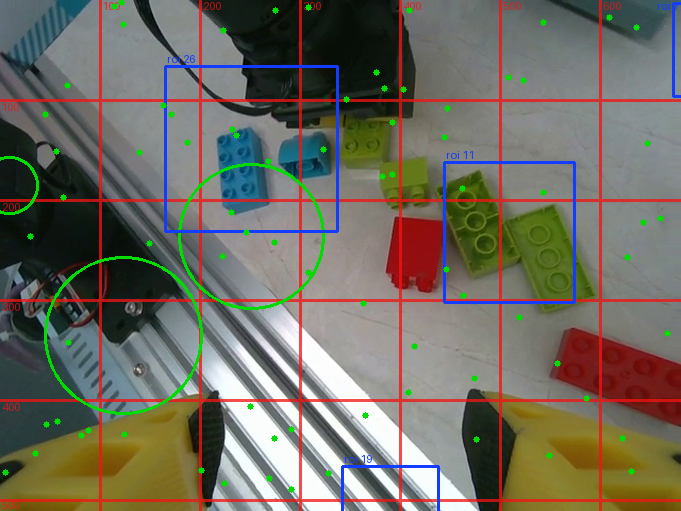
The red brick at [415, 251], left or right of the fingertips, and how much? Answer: 4.8 centimetres right
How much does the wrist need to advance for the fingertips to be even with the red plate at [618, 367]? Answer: ~11.3 centimetres
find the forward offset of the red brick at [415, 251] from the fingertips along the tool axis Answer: ~17.0 centimetres
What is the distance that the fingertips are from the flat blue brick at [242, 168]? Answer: ~26.6 centimetres
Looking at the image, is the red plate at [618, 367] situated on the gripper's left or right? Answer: right
